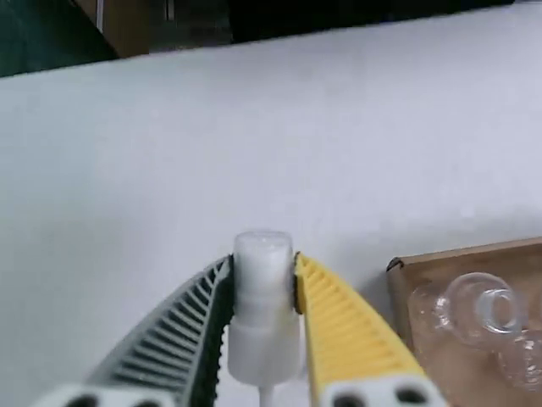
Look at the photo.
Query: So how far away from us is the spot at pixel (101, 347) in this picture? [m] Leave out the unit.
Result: 0.328
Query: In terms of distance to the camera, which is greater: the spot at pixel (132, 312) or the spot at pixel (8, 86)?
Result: spot at pixel (8, 86)
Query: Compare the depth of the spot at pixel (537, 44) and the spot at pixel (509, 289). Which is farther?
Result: spot at pixel (537, 44)
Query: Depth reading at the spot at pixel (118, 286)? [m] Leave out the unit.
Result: 0.345
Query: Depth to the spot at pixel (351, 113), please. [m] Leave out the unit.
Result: 0.378
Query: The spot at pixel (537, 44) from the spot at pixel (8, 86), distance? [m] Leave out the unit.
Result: 0.563
